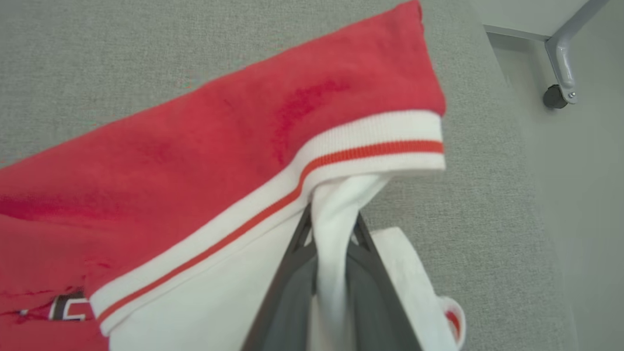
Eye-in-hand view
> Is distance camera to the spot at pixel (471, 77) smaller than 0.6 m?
yes
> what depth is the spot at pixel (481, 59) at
Its depth is about 0.289 m.
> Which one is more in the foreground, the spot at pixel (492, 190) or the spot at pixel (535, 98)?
Going with the spot at pixel (492, 190).
